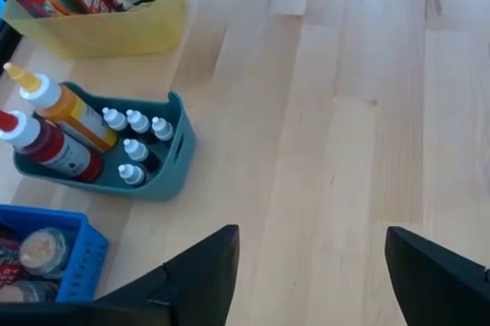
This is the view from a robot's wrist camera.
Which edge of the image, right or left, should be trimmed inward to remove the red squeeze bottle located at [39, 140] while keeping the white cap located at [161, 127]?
left
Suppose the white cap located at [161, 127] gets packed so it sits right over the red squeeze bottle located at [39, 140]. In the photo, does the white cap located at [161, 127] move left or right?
left
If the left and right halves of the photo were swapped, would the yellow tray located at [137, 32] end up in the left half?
no
